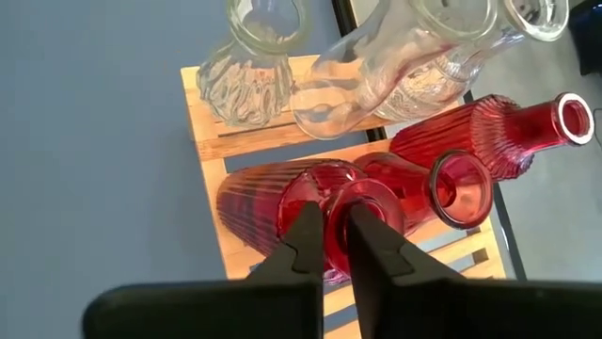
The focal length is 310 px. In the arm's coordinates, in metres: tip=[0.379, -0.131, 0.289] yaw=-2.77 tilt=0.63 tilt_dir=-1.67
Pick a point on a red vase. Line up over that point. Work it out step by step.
Red vase: pixel (273, 212)
Where the gripper would land: (235, 226)
Offset right in the image: about -0.016 m (as if seen from straight overhead; perspective puts the point's pixel right of the landing spot)
Offset up in the image: about 0.004 m
Image right, in the arm's axes = (cos(yaw), sin(yaw)) = (cos(-2.77), sin(-2.77)) = (-0.932, -0.363)
Image up, in the arm's axes = (-sin(yaw), cos(yaw)) = (0.363, -0.932)
Move = offset right * image right + offset up * image up = -0.016 * (-0.932, -0.363) + 0.004 * (0.363, -0.932) = (0.016, 0.002) m
New position = tip + move = (0.379, -0.131) + (0.016, 0.002) = (0.395, -0.129) m
Length of the move = sqrt(0.016^2 + 0.002^2) = 0.016 m
Lined up already (within 0.02 m)? 0.016 < 0.02, so yes
